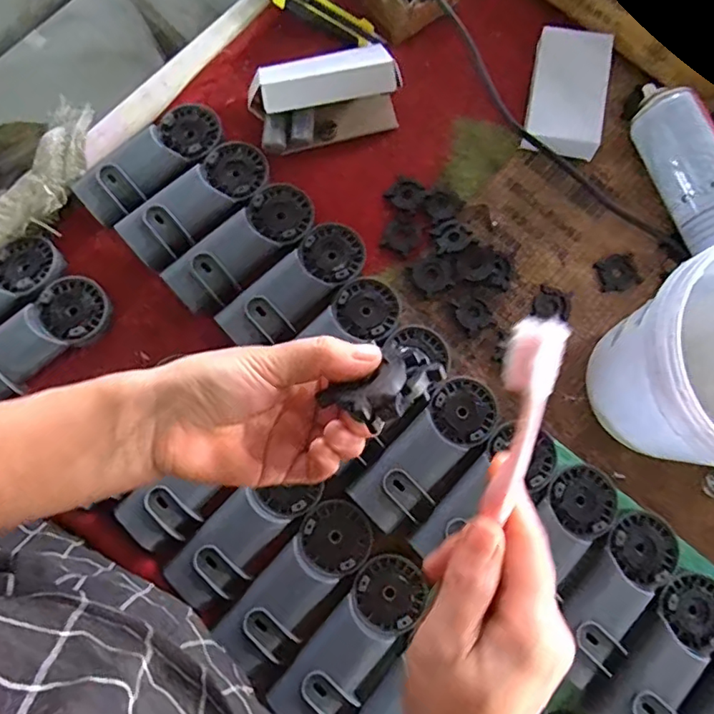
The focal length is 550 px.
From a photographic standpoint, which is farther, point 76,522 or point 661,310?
point 76,522

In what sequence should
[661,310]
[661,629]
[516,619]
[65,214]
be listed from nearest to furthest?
[516,619]
[661,310]
[661,629]
[65,214]

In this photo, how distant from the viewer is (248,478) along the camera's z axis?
0.286 metres

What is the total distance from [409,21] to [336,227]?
0.244 meters

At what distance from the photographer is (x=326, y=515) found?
1.638 feet

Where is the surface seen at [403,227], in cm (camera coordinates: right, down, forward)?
(4.9, -13.7, 57.8)

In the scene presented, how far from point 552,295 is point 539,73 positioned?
24.6cm

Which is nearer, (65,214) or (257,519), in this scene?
(257,519)

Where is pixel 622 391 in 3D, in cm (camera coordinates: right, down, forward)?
(22.7, 3.0, 46.5)

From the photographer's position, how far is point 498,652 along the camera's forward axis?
21.7 centimetres

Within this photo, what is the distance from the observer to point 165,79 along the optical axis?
579 millimetres

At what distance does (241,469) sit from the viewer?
28.1 centimetres

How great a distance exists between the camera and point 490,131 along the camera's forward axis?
60.0 centimetres

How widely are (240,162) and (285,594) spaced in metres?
0.422

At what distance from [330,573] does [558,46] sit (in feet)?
1.925

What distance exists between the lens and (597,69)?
0.574 metres

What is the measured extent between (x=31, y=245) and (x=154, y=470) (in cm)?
40.6

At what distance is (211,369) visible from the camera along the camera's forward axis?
9.95 inches

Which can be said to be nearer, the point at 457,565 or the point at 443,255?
the point at 457,565

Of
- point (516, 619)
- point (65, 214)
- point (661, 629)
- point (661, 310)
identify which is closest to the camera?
point (516, 619)

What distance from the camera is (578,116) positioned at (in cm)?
56.7

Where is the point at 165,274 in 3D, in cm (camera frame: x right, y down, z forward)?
(-18.5, -8.0, 52.9)

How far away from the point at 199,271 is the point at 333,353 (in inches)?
12.58
